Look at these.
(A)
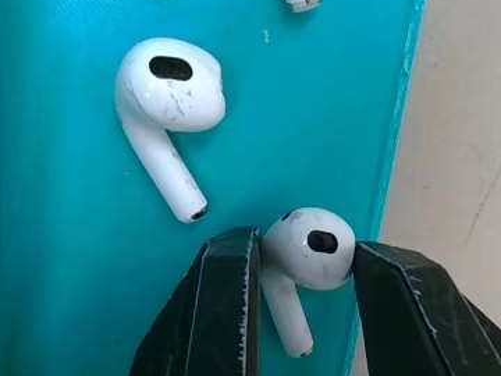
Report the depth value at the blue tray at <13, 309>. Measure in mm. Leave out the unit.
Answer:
105
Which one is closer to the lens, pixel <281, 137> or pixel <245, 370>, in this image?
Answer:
pixel <245, 370>
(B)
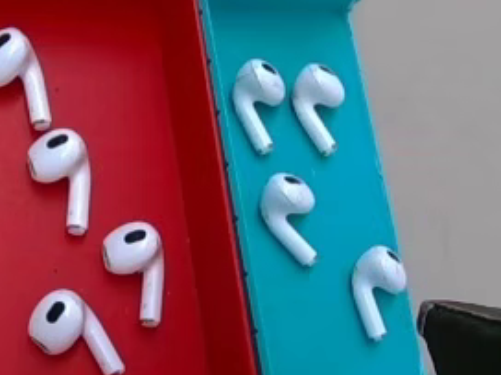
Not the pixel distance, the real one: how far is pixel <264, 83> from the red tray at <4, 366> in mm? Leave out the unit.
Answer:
123
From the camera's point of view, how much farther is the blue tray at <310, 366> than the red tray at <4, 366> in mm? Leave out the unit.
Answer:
38
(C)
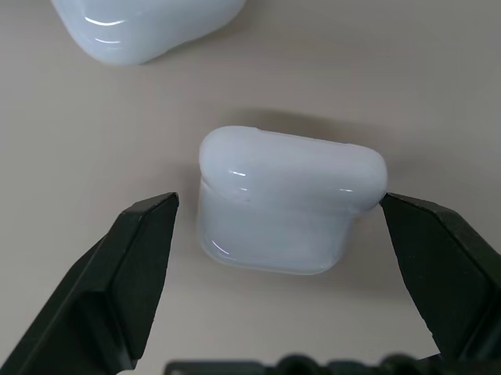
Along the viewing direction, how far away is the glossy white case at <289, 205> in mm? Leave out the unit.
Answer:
88
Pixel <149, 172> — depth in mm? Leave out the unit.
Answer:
96
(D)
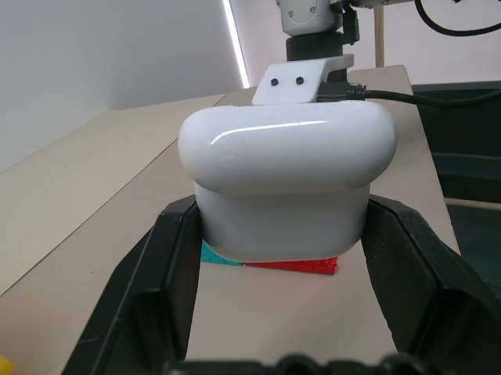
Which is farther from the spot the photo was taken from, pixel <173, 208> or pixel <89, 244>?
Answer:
pixel <89, 244>
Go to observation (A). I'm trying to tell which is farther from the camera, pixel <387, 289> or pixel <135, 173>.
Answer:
pixel <135, 173>
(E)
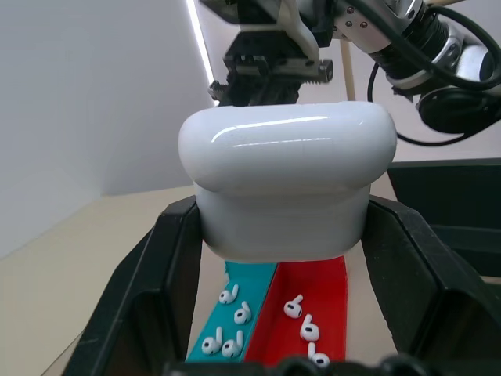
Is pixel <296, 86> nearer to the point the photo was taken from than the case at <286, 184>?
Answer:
No
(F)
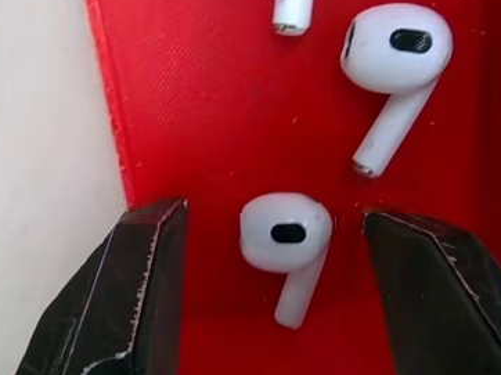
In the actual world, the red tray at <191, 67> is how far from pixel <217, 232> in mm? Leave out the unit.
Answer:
32
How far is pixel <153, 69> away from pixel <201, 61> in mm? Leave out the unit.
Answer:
9
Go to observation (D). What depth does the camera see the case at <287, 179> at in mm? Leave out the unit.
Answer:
72
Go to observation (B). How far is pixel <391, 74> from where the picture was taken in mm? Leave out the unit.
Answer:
281
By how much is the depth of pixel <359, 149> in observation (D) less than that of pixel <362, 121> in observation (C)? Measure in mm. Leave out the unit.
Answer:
23
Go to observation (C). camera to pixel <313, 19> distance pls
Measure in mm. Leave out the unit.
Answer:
81
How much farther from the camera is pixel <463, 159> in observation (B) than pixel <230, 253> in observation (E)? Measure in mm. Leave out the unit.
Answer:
187
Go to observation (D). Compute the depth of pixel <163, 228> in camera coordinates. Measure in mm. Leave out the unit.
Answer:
74
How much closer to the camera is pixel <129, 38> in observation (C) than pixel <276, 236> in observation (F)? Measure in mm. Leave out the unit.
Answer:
29
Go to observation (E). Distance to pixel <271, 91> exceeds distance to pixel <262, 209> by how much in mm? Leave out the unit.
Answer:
131
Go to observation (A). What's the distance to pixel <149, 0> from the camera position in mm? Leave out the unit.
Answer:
97
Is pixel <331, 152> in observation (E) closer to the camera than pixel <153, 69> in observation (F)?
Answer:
Yes
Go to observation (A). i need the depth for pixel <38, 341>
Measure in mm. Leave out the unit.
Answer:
107
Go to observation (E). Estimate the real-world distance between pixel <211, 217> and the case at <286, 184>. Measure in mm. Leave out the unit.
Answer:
26
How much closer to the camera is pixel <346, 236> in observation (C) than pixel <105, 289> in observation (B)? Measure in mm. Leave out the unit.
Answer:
117
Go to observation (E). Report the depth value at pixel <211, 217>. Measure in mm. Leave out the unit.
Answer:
88
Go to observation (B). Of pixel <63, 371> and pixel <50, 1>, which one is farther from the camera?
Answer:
pixel <50, 1>
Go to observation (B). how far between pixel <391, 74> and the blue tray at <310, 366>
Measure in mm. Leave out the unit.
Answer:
114
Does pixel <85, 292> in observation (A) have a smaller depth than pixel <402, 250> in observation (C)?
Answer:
No
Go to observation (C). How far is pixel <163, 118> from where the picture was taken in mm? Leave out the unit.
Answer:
90
